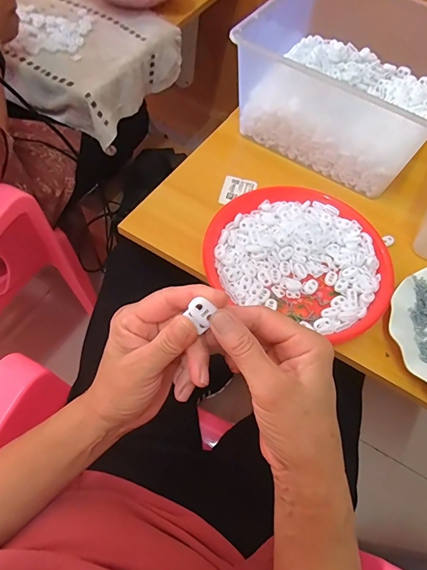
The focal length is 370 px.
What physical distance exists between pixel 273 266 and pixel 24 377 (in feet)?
1.057

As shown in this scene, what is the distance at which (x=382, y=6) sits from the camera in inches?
24.14

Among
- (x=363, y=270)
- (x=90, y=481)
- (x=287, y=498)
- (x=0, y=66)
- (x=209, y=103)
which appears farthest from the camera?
(x=209, y=103)

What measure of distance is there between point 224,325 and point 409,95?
59.8 centimetres

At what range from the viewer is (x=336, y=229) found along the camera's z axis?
0.509 metres

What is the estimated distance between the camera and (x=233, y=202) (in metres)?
0.520

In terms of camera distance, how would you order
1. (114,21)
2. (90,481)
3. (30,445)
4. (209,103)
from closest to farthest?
(30,445)
(90,481)
(114,21)
(209,103)

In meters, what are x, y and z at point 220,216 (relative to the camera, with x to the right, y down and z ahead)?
(0.010, -0.088, 0.506)

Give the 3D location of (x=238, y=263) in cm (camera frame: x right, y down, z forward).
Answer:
(3.2, -2.4, 47.9)

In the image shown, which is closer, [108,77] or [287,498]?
[287,498]

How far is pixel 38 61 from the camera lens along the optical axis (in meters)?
0.685

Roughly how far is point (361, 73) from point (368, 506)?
864 millimetres

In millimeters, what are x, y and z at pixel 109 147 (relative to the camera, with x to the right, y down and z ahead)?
(-190, -247, 718)

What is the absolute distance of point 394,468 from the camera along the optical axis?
0.797m

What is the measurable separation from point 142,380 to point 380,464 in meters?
0.794

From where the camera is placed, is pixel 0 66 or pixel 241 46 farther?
pixel 0 66

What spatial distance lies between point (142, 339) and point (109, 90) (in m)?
0.570

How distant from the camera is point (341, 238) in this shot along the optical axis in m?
0.503

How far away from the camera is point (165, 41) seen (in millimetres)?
754

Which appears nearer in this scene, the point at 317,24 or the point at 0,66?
the point at 0,66

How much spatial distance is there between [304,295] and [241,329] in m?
0.257

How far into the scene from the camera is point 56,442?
0.283 metres

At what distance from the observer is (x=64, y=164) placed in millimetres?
688
